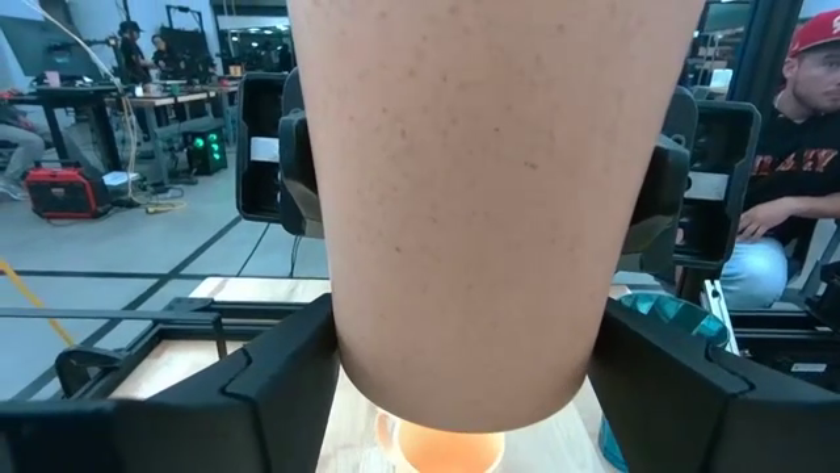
Query: I need to point straight at the mug at (424, 451). How much left/right, how much up/down?
Result: 1.0 centimetres to the left / 22.4 centimetres down
Query: How far in front of the end effector tip, along its axis, is the mug at (424, 451)?
Result: approximately 17.0 centimetres
